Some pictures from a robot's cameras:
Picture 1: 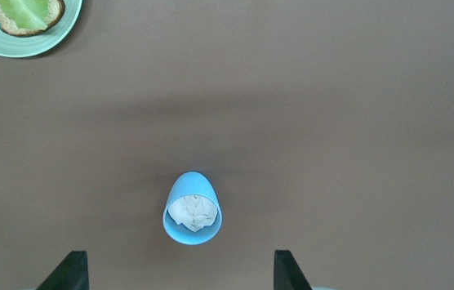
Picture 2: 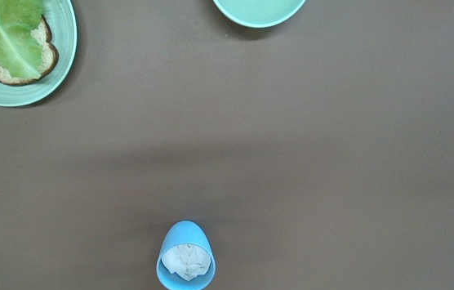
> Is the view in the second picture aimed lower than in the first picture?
no
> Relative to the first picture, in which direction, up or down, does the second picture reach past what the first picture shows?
up
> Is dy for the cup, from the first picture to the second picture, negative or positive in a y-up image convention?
negative
